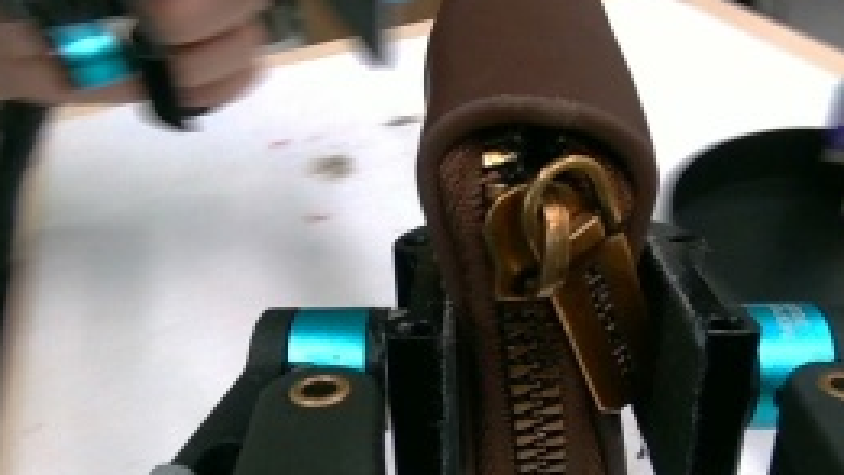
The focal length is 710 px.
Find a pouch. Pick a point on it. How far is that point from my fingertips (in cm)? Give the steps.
Where the fingertips would meet: pixel (543, 360), depth: about 11.2 cm
Pouch: pixel (538, 172), depth: about 8.7 cm
Forward = object depth - fingertip depth = 8.7 - 11.2 = -2.5 cm
Right of the fingertips: about -0.3 cm
Down from the fingertips: about -2.5 cm
Straight-line distance = sqrt(forward^2 + right^2 + down^2) = sqrt((-2.5)^2 + (-0.3)^2 + (-2.5)^2) = 3.5 cm
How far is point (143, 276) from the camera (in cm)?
35.2
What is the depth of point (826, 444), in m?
0.066
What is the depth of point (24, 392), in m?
0.296
